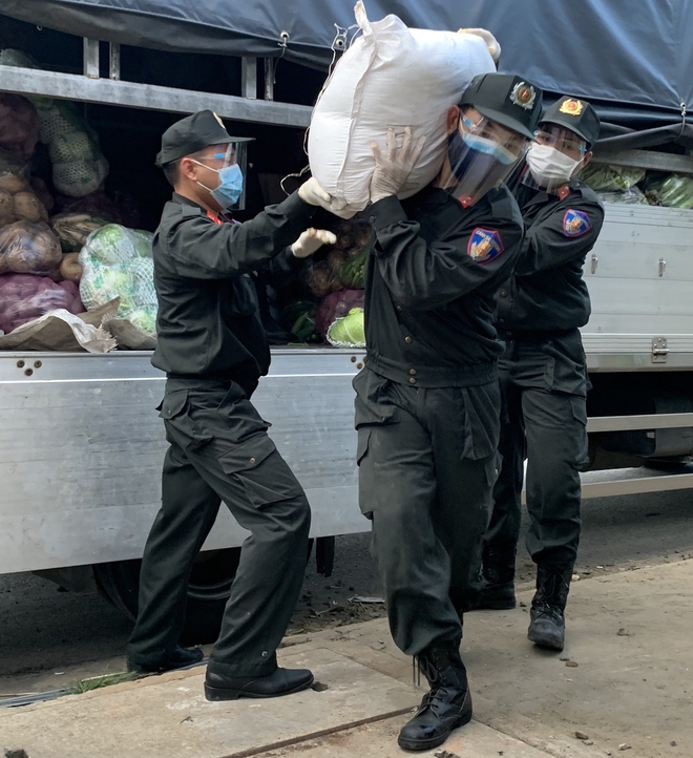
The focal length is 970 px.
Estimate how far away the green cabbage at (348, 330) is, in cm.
434.0
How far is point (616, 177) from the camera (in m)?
5.273
